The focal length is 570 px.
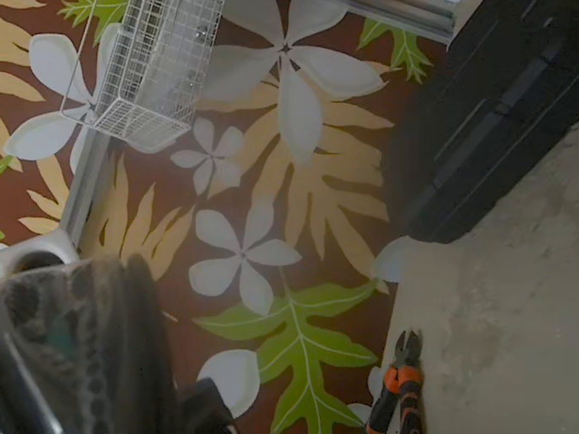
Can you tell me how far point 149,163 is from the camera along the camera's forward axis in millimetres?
718

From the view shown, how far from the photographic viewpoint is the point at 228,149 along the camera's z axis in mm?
760

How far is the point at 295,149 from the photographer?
79.5cm

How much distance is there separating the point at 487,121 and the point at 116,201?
406 mm

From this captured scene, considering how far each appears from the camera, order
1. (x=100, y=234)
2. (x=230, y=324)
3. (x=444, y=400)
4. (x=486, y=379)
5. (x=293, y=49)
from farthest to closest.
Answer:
(x=293, y=49) > (x=230, y=324) > (x=100, y=234) > (x=444, y=400) > (x=486, y=379)

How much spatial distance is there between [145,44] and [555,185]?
44.8 centimetres

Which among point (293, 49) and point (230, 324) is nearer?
point (230, 324)

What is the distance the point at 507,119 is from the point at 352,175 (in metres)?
0.28

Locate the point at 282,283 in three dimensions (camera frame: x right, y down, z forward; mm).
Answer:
(-18, 79, 771)

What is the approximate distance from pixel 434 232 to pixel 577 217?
13.5cm

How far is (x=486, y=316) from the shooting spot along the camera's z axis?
0.61 meters

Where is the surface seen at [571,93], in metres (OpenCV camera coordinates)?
(0.213, -0.095, 0.547)

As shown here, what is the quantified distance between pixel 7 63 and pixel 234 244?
0.37 meters

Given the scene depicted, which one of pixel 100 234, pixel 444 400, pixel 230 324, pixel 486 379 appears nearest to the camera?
pixel 486 379

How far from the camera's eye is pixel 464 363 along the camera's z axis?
0.62 metres

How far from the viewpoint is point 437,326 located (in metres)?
0.67

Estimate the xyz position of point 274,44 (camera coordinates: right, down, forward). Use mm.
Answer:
(-28, -221, 797)

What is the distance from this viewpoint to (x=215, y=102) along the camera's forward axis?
75.9 centimetres

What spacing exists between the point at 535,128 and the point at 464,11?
31.3 cm

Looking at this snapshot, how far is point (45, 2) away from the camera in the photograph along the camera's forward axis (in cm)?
68.1

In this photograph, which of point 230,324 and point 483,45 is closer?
point 483,45

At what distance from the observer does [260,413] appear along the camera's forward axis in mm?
745

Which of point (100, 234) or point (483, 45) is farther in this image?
point (100, 234)
